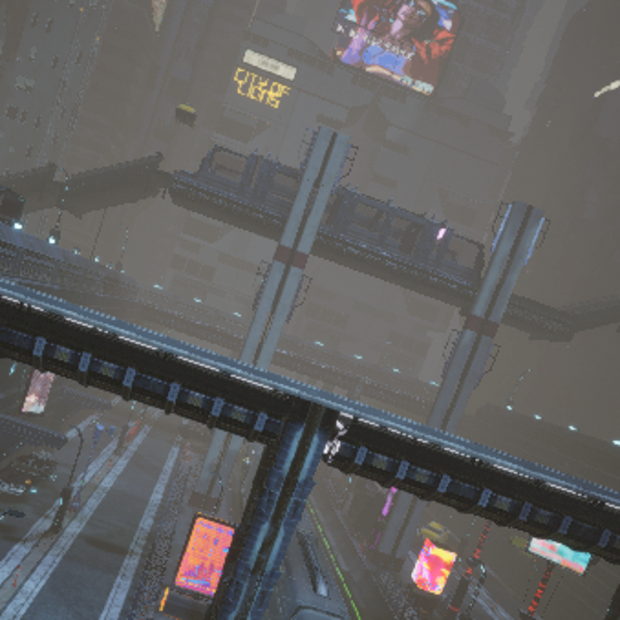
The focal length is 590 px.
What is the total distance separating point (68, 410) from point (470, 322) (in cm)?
2890

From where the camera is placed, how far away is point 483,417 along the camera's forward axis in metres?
66.2

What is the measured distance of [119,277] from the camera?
51800 millimetres

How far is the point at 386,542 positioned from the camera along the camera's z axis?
41136mm

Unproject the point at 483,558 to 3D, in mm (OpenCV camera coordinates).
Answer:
(16059, 23507, 54013)

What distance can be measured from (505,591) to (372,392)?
26.9 m

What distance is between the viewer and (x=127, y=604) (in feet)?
77.3

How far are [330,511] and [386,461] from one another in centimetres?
3853

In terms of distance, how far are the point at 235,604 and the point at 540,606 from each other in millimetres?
36954

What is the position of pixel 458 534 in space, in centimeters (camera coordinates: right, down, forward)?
(1517, 2365, 6007)

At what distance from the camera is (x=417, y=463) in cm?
1810

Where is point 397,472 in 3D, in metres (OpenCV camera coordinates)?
(2.54, 4.92, 17.25)

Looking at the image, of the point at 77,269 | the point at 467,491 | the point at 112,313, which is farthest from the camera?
the point at 112,313

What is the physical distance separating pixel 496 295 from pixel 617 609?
24.2 metres

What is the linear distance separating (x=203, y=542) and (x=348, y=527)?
2270 centimetres

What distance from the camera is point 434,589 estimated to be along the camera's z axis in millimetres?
38493

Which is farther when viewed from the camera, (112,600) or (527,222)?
(527,222)

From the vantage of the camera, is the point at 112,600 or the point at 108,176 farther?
the point at 108,176

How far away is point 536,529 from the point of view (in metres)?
18.2

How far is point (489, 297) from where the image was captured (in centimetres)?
4242

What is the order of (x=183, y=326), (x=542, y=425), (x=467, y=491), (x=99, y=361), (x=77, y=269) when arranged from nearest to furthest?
(x=99, y=361) → (x=467, y=491) → (x=77, y=269) → (x=542, y=425) → (x=183, y=326)

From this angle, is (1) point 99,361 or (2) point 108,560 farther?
(2) point 108,560

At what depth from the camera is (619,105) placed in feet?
295
